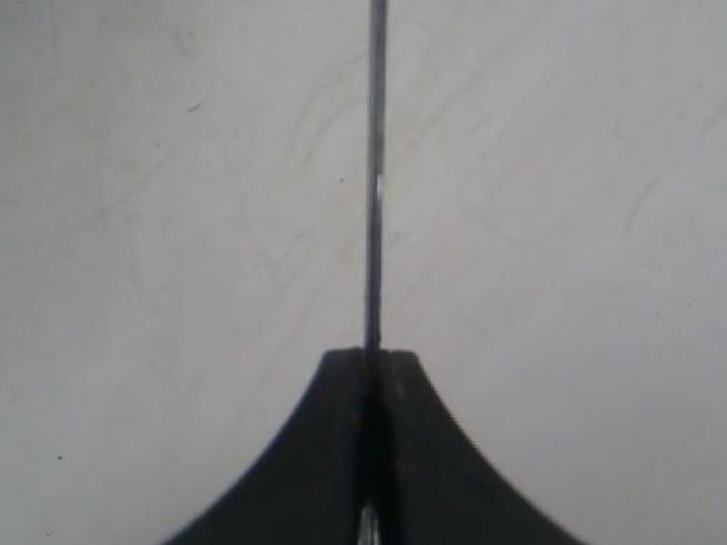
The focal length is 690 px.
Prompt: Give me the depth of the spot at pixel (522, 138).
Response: 0.168 m

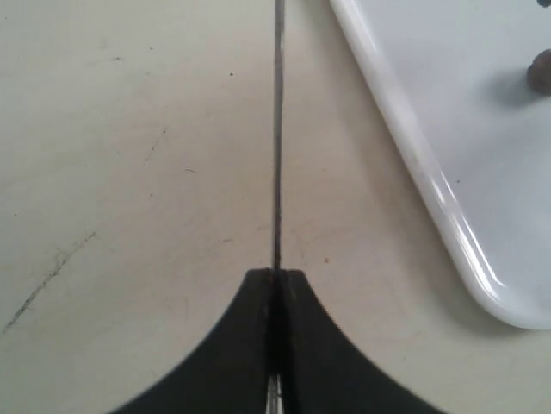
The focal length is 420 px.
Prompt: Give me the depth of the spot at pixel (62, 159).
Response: 0.246 m

